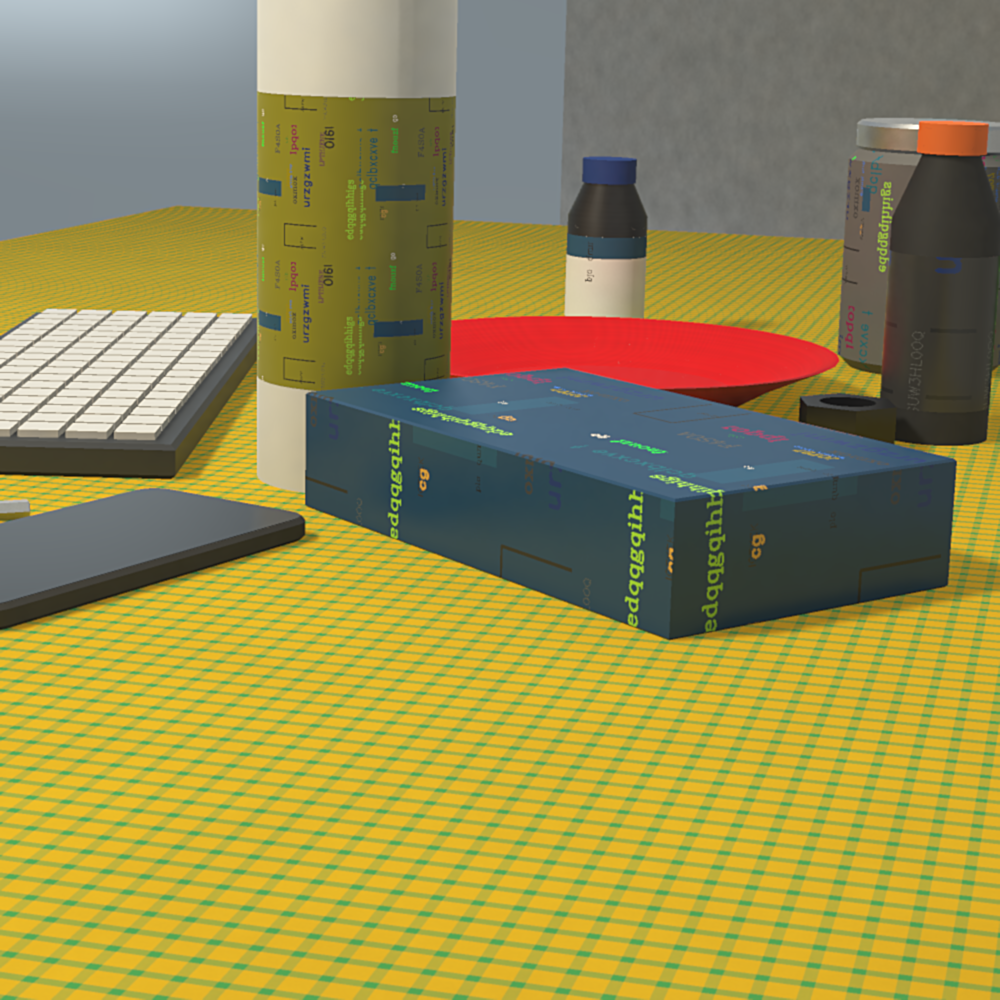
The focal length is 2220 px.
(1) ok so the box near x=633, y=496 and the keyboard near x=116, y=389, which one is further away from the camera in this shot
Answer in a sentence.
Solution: It's the keyboard.
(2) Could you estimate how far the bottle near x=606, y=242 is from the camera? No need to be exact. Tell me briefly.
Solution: Depth: 48 inches.
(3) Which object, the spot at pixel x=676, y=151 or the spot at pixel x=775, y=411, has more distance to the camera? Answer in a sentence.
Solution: I think the spot at pixel x=676, y=151.
